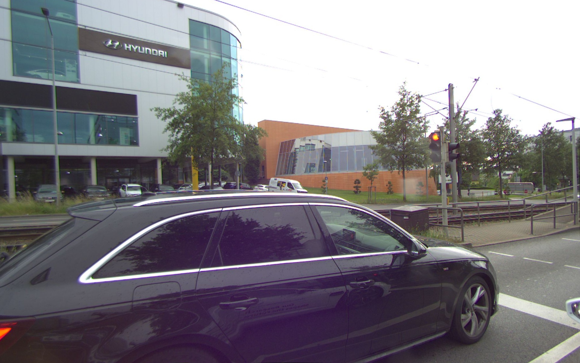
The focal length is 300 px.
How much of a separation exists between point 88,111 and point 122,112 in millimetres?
2835

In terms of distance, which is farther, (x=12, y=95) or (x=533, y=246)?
(x=12, y=95)

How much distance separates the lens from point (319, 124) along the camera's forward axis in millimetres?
72310

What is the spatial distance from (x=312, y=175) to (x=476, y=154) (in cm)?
2624

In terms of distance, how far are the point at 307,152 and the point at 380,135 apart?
25.9 metres

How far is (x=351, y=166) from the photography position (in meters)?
64.4

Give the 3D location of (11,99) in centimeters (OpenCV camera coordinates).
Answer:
(-2423, -702, 2569)

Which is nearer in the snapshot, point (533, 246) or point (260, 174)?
point (533, 246)

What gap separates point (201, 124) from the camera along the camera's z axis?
26110mm

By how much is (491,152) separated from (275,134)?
39.7m

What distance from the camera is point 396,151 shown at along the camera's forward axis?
35130mm

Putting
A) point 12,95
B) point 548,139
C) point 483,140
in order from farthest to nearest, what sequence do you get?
point 548,139, point 483,140, point 12,95

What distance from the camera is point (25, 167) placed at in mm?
34025

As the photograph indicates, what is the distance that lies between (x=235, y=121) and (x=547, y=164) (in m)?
65.0

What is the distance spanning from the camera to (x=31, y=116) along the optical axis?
87.5 feet

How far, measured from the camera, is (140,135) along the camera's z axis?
31179 mm

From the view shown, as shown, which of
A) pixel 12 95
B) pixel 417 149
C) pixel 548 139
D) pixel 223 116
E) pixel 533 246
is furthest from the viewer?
pixel 548 139

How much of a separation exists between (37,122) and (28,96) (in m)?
2.16

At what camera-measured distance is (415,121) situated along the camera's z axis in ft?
123

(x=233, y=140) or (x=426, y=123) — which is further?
(x=426, y=123)

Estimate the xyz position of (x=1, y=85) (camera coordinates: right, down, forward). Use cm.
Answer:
(-2480, -804, 2533)

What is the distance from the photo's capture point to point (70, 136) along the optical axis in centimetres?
2801

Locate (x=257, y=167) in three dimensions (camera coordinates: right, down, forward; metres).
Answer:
(-7.28, -3.33, 62.43)
